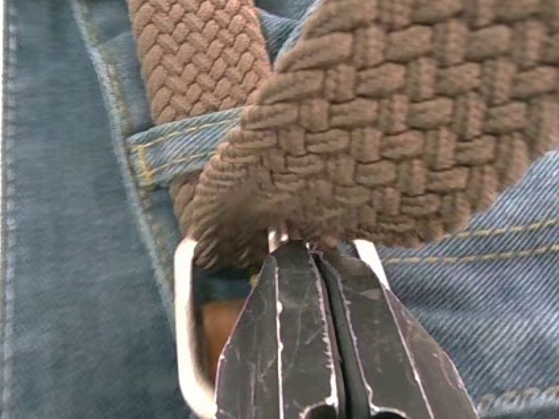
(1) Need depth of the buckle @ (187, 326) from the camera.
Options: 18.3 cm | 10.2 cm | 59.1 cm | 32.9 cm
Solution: 10.2 cm
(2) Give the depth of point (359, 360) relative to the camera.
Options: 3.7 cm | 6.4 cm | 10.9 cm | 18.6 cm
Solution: 6.4 cm
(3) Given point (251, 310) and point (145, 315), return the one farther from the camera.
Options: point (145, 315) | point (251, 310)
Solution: point (145, 315)
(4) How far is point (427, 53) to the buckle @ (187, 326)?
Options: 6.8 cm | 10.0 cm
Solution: 6.8 cm
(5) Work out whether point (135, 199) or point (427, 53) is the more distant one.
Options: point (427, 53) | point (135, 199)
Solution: point (135, 199)
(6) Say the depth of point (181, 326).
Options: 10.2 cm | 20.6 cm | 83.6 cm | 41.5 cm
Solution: 10.2 cm
